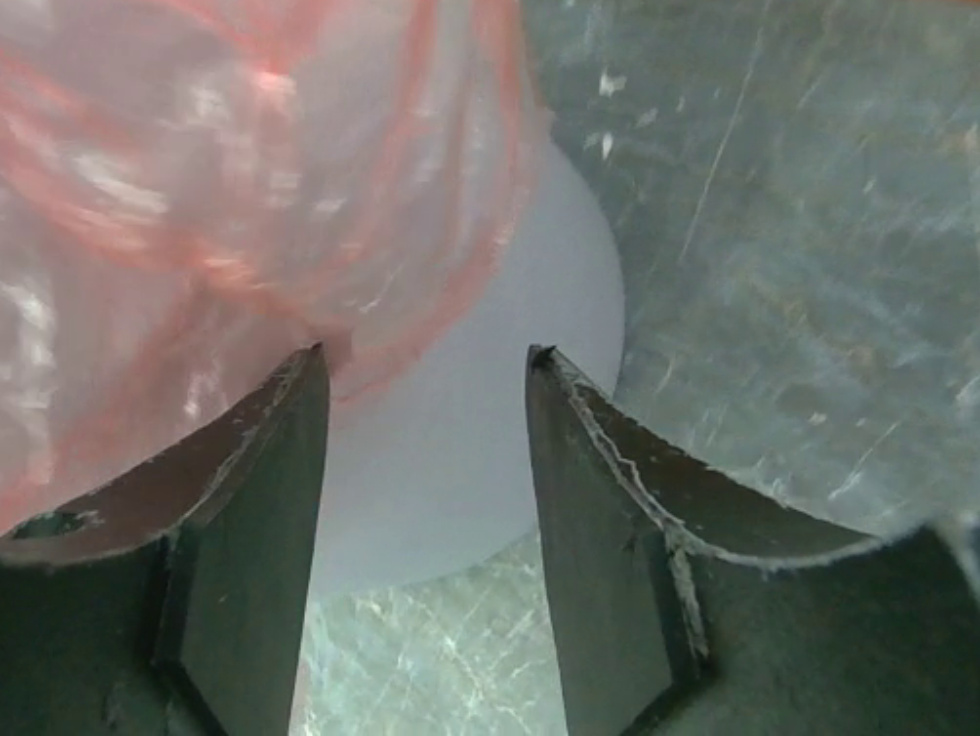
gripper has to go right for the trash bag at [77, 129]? no
